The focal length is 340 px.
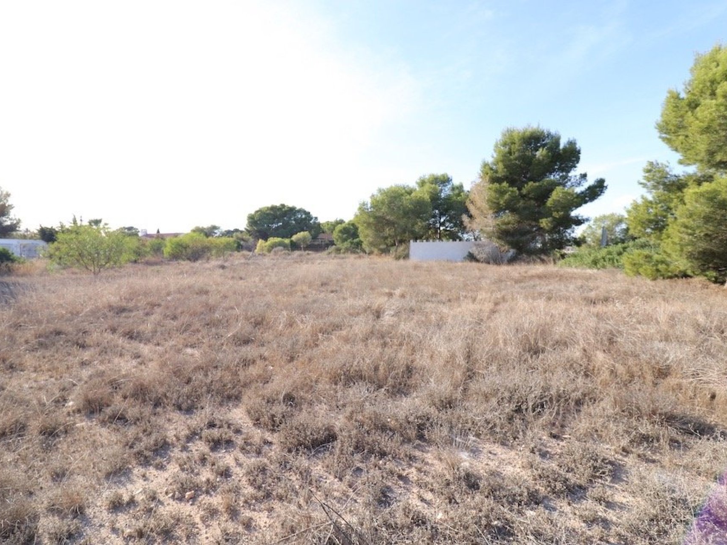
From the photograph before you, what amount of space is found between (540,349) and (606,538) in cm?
241

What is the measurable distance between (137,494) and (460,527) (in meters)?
1.75

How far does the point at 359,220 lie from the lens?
26.6 meters

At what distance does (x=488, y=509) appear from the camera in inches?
66.7

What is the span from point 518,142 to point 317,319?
1926 cm

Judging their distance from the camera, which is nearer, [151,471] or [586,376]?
[151,471]

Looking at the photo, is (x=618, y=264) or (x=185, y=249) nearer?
(x=618, y=264)

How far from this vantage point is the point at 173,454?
2.22 metres

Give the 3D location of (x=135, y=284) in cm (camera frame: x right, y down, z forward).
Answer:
(-559, 28, 801)

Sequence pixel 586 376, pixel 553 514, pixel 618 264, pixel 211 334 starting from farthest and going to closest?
1. pixel 618 264
2. pixel 211 334
3. pixel 586 376
4. pixel 553 514

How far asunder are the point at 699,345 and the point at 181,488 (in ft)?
16.0

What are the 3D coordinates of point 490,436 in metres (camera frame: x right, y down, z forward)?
(0.88, 1.13, 2.36)

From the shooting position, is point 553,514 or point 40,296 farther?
point 40,296

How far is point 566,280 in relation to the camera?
977cm

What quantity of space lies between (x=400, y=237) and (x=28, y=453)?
2453 cm

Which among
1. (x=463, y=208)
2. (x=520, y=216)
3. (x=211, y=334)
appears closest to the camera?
(x=211, y=334)

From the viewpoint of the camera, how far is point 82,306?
584cm

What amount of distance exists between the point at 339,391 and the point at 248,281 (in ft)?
25.4

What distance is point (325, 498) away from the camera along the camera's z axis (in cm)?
179

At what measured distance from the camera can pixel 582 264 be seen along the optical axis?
56.4 feet

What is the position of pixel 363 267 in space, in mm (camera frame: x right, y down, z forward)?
(-48, -224, 13968)

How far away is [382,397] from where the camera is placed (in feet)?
9.21

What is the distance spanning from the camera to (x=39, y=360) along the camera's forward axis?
12.2 ft
